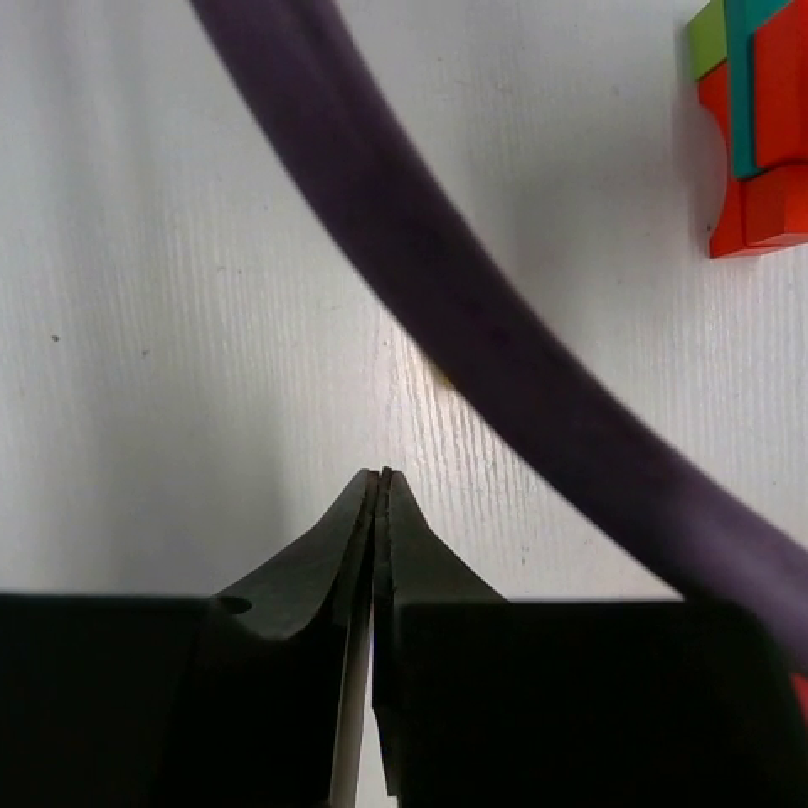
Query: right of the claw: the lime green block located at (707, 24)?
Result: Yes.
